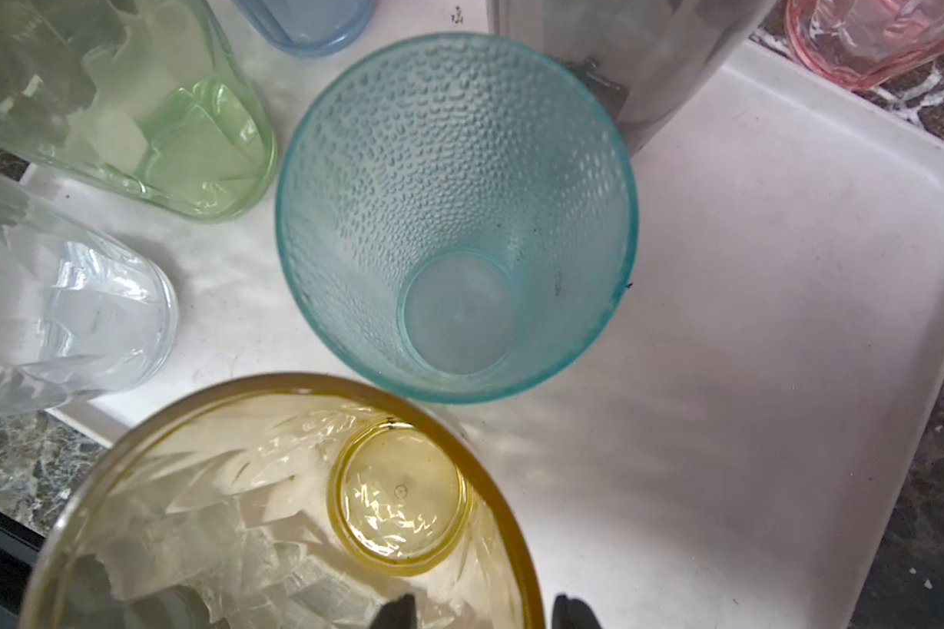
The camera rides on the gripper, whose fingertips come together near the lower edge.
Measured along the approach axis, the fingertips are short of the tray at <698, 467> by 11.2 centimetres.
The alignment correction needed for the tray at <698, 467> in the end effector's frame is 9.3 centimetres to the right and 6.1 centimetres down.
